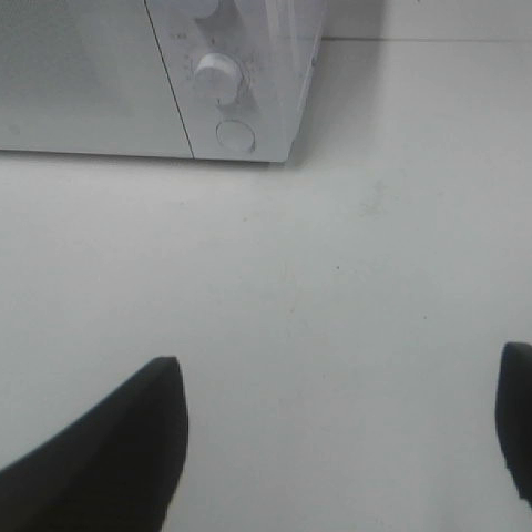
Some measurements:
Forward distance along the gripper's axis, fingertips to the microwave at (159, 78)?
I'd say 391 millimeters.
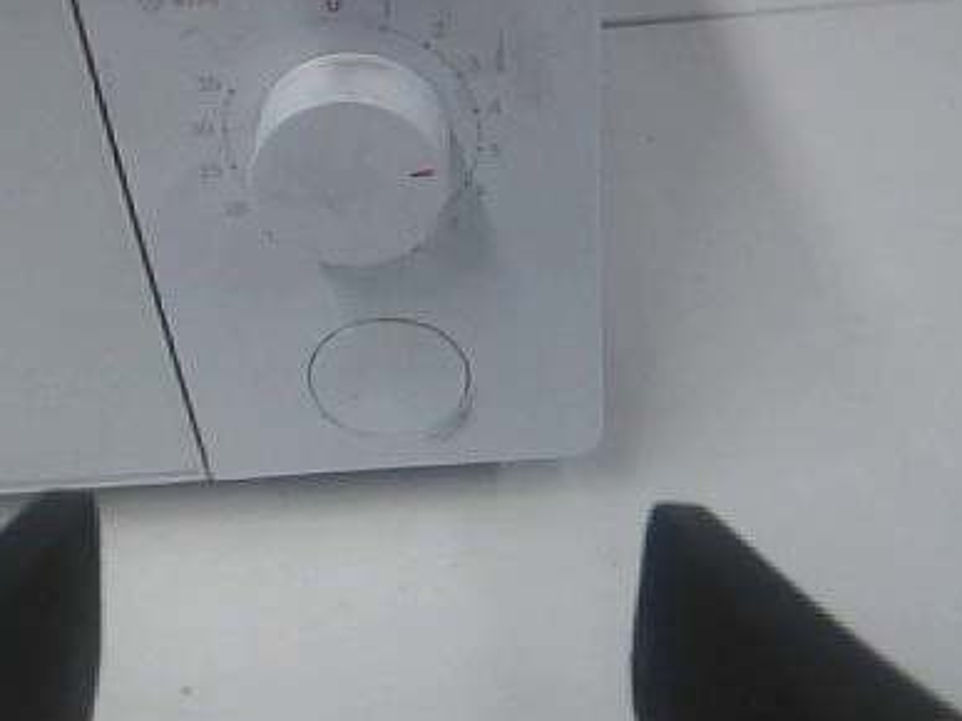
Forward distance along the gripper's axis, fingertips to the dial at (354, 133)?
I'd say 111 millimeters.
